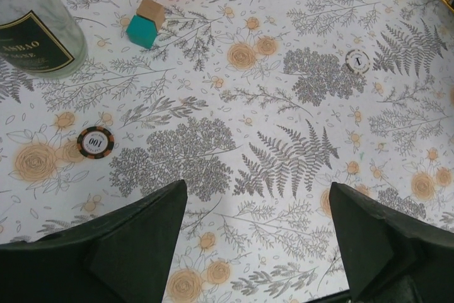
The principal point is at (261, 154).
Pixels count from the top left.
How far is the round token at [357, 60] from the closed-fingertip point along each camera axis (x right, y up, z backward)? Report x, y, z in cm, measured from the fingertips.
[14.9, 16.2, -26.2]
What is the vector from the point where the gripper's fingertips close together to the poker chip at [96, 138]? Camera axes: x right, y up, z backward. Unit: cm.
[-19.4, 3.8, -16.9]
